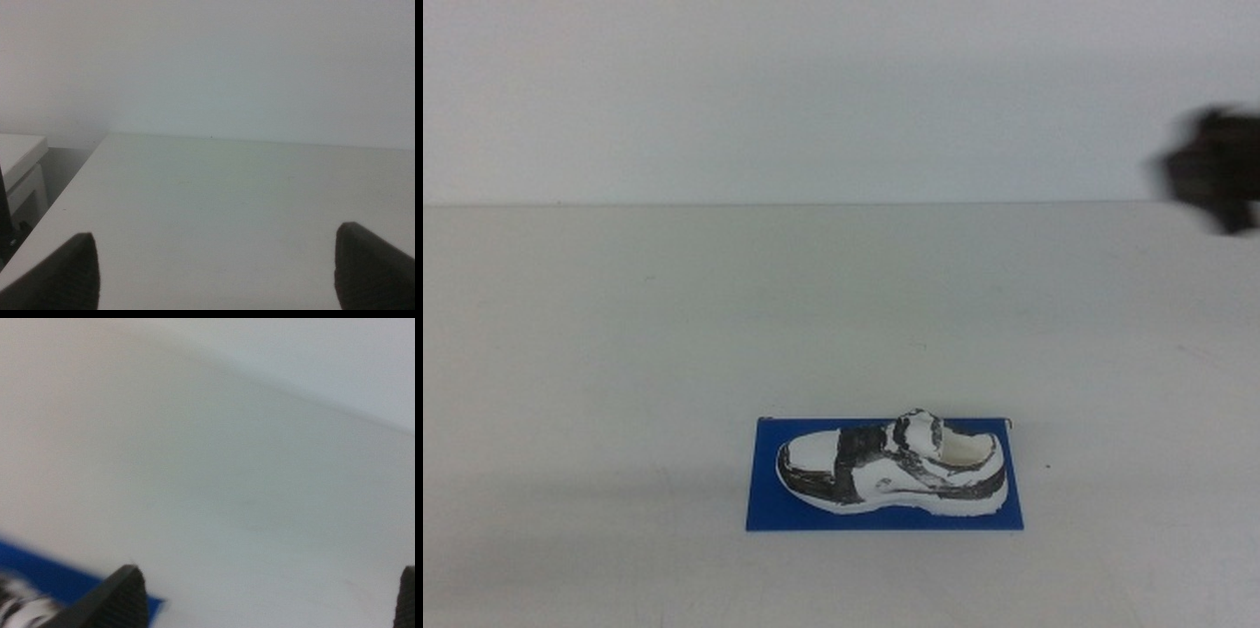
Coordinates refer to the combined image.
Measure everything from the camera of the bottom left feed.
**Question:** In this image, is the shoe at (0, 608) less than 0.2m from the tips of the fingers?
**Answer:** no

